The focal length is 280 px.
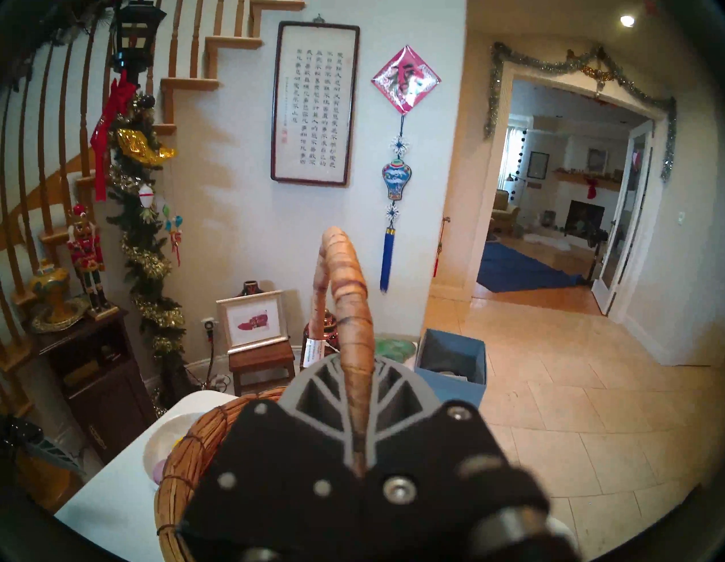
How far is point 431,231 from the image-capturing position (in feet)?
4.375

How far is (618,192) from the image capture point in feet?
12.458

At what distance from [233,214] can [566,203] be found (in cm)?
581.2

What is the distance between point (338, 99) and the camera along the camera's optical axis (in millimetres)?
1143

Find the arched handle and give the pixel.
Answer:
(354,314)

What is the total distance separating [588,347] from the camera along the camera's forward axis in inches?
81.03

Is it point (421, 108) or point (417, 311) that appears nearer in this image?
point (421, 108)

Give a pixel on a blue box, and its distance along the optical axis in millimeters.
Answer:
(453, 364), 1564 millimeters

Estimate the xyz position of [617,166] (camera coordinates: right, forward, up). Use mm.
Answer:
(4101, 3704, 1830)

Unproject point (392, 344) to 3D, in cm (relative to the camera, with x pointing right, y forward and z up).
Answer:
(14.9, 138.8, -31.6)

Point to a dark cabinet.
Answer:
[98, 372]

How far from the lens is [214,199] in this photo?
1230 millimetres

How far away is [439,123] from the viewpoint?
1146 millimetres

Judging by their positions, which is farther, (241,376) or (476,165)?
(476,165)

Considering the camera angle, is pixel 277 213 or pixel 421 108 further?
pixel 277 213

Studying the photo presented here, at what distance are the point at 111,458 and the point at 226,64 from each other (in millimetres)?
1644

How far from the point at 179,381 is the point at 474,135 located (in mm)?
2666

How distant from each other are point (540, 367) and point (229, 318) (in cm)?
200.5

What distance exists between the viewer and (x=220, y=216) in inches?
49.76

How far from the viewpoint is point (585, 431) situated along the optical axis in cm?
129.6
